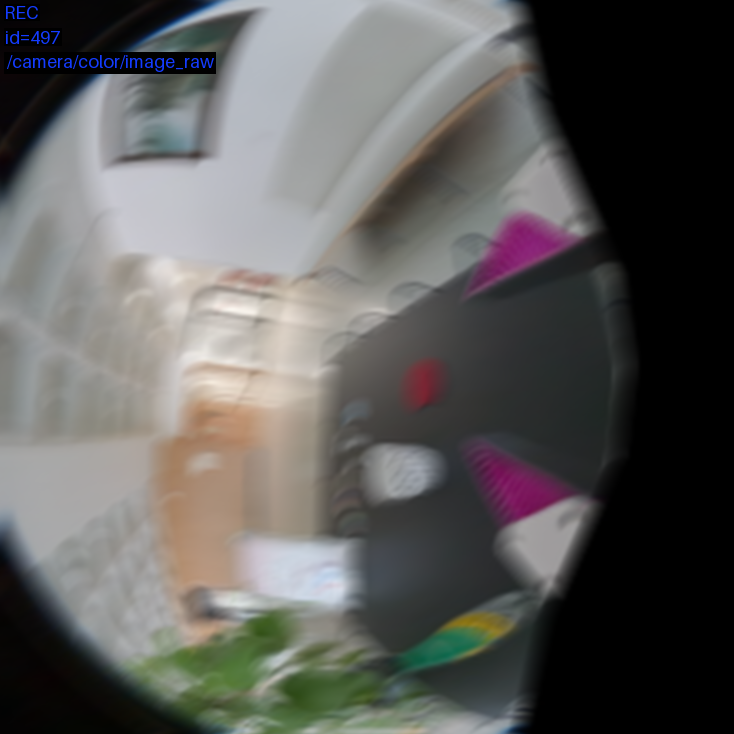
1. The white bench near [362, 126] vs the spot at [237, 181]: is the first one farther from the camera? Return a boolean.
false
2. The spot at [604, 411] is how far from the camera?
213 mm
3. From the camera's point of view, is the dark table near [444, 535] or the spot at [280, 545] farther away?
the spot at [280, 545]
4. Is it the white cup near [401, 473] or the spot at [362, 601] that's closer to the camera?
the white cup near [401, 473]
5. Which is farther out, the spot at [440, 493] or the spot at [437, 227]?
the spot at [437, 227]
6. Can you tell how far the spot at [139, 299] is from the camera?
4058 mm
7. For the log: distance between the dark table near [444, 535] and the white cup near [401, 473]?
135 mm
